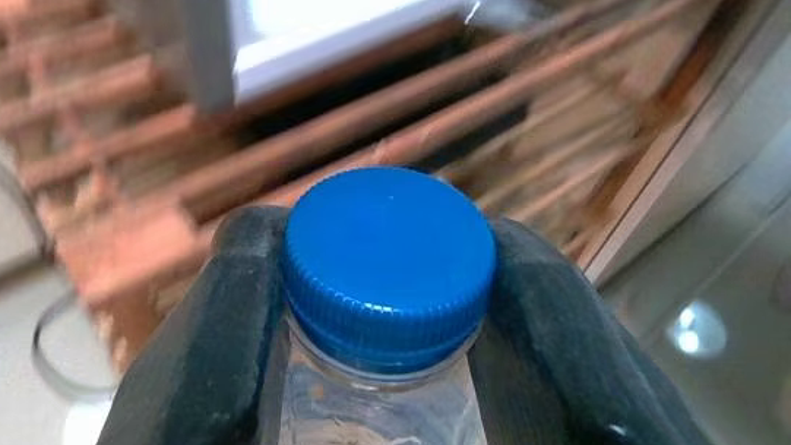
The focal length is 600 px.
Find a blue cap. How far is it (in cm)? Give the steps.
Position in the image: (389, 253)
Edges: (283, 257), (489, 283)
Size in the image = sqrt((489 - 283)^2 + (283 - 257)^2) = 208 px
Real size ≈ 2.7 cm
Distance = focal length * real size / size in the image = 600 * 2.7 / 208 = 7.8 cm
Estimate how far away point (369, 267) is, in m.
0.08
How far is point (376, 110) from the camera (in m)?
0.32
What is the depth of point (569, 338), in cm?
6.5
